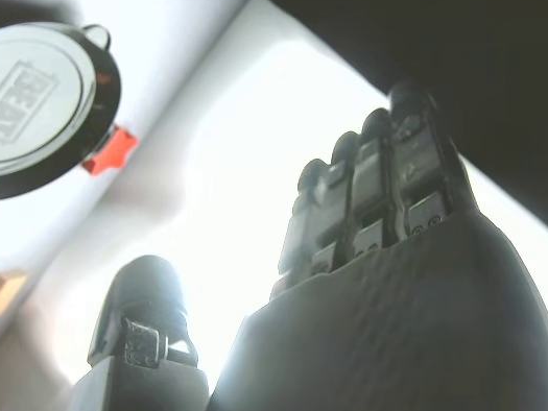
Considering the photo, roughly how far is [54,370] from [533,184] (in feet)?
2.26

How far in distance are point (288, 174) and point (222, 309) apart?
204 mm

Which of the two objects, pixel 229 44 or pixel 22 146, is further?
pixel 229 44

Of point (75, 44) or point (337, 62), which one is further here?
point (337, 62)

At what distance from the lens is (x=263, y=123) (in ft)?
1.49

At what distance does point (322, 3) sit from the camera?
0.44 meters

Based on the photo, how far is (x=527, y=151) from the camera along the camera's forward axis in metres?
0.42

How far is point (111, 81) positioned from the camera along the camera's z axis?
0.32 metres

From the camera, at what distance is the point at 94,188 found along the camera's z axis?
1.441 ft

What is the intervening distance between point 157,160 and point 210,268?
157mm

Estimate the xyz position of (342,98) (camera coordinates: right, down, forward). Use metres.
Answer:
(0.090, -0.139, 0.445)

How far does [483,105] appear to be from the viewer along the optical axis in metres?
0.42

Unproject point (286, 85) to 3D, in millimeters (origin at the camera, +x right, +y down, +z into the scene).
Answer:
(17, -155, 449)

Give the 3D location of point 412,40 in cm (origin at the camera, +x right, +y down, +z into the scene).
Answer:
(17.8, -21.2, 43.2)

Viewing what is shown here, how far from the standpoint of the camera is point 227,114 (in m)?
0.46

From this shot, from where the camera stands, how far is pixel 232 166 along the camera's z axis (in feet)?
1.51

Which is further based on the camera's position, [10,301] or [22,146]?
[10,301]

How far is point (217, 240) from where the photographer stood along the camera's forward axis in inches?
18.38

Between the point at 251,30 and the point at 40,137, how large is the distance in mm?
273

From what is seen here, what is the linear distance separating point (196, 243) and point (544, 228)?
465mm

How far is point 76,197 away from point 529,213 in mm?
565
